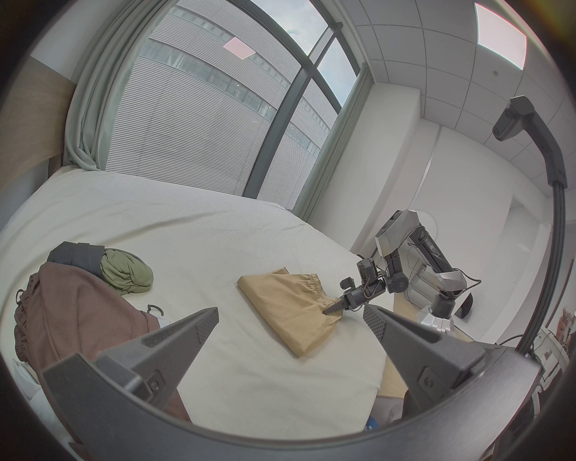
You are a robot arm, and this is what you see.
Tell me by how much the spot at (343,222) is farther from the camera than the spot at (152,282).
1.86 meters
quick q: the spot at (404,180) under 1.4 meters from the cam?
No
How far is the spot at (261,179) from me, looking through this camera?
1.54 meters
I want to know how far the spot at (376,202) is from the camera.
1.89 meters
Compare the spot at (349,304) with the spot at (160,335): which one is closer to the camera?
The spot at (160,335)
Based on this photo, what's the distance between the spot at (152,282) and the spot at (343,222)?
2.17 meters
